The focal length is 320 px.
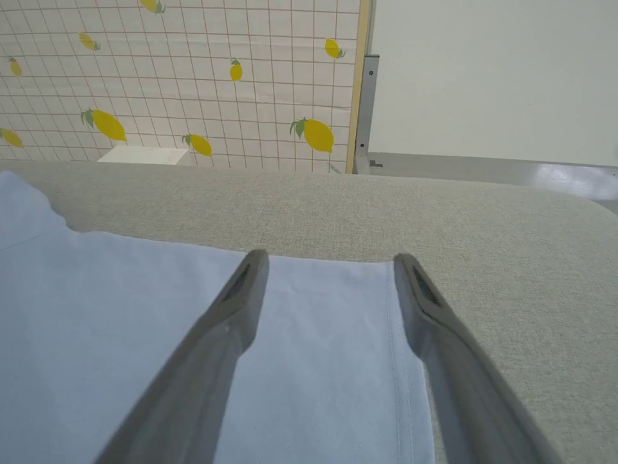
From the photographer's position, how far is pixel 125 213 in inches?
12.19

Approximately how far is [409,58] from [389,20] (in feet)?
0.379

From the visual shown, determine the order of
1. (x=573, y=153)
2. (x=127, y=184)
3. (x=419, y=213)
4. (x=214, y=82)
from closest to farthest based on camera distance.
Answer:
1. (x=419, y=213)
2. (x=127, y=184)
3. (x=214, y=82)
4. (x=573, y=153)

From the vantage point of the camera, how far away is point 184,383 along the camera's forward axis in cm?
6.2

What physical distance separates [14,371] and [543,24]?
1.185 metres

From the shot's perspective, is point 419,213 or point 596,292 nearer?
point 596,292

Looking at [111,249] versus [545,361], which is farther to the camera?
[111,249]

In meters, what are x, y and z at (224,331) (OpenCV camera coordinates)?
(-0.020, 0.023, 0.075)

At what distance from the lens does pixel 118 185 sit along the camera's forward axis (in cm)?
36.0

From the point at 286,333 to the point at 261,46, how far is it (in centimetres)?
73.6

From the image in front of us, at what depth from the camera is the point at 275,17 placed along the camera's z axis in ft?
2.300

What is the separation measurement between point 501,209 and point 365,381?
0.258 metres

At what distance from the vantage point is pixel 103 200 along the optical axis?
12.96 inches

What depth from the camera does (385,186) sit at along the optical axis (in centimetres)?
37.8

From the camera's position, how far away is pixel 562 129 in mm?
970

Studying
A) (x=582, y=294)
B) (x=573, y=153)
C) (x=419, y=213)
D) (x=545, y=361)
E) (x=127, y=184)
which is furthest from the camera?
(x=573, y=153)

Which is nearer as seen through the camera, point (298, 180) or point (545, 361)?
point (545, 361)

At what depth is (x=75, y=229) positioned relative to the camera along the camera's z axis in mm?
290

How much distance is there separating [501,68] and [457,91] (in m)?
0.127

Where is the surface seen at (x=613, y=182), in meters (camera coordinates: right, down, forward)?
(1.107, -0.182, 1.092)

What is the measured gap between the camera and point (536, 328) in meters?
0.216

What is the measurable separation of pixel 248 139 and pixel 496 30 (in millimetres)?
728

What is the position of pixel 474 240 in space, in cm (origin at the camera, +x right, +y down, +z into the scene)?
(15.4, 0.8, 29.1)
